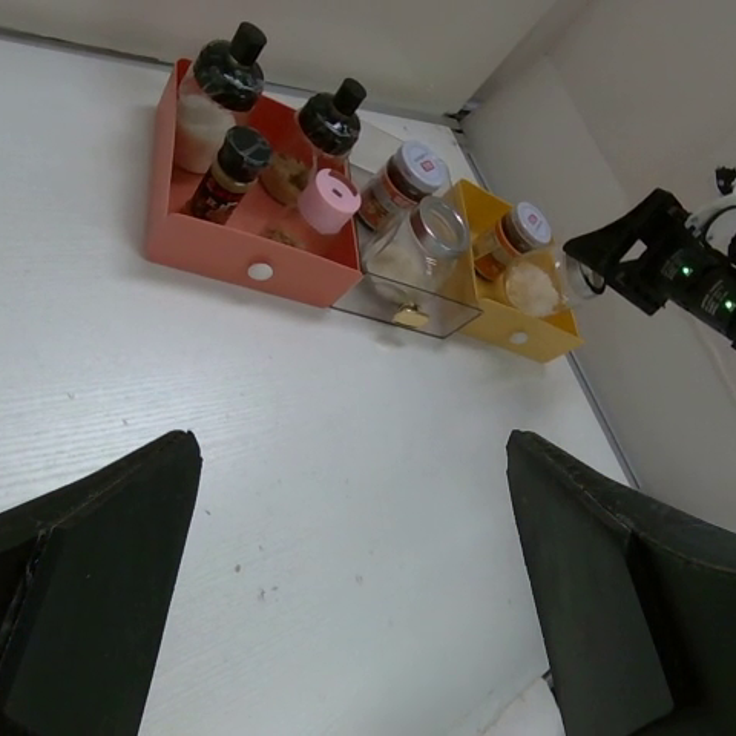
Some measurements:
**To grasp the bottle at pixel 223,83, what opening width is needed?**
About 61 mm.

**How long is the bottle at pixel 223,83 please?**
142 mm, roughly.

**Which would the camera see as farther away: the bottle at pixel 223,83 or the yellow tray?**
The yellow tray is more distant.

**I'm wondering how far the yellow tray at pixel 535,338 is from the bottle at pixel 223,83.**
I'd say 450 mm.

